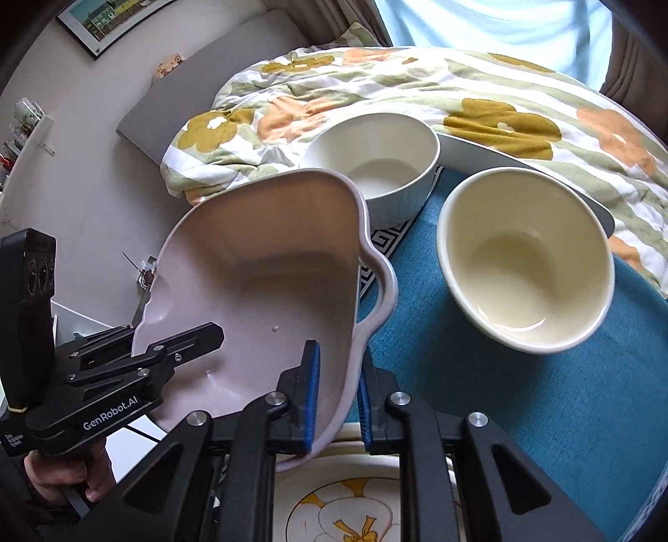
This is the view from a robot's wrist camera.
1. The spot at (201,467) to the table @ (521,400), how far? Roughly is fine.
It comes to 7 inches.
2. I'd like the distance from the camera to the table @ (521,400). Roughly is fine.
I'd say 5 inches.
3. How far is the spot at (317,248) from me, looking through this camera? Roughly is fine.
6 inches or so.
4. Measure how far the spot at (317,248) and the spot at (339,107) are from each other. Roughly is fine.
Best guess: 28 inches.
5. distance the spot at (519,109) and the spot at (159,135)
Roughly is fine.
About 49 inches.
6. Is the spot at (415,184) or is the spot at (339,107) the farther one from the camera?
The spot at (339,107), by depth.
